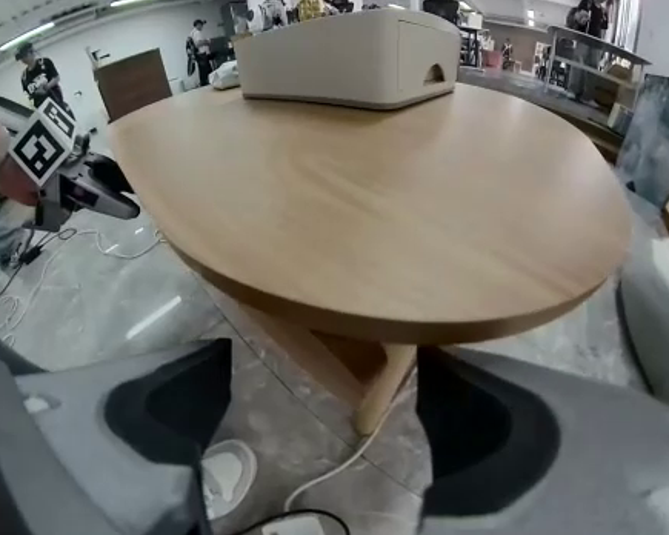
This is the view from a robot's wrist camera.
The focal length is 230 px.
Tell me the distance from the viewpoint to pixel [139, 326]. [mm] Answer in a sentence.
Pixel [139, 326] appears at a camera distance of 532 millimeters.

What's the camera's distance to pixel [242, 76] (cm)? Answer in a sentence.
The distance between the lens and pixel [242, 76] is 24.7 centimeters.

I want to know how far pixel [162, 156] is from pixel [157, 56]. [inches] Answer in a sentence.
The Euclidean distance from pixel [162, 156] to pixel [157, 56] measures 72.6 inches.

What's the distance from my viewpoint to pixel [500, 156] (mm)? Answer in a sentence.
The depth of pixel [500, 156] is 118 millimeters.

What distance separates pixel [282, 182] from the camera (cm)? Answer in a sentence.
The camera sees pixel [282, 182] at a depth of 10.3 centimeters.

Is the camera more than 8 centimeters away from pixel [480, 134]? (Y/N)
Y

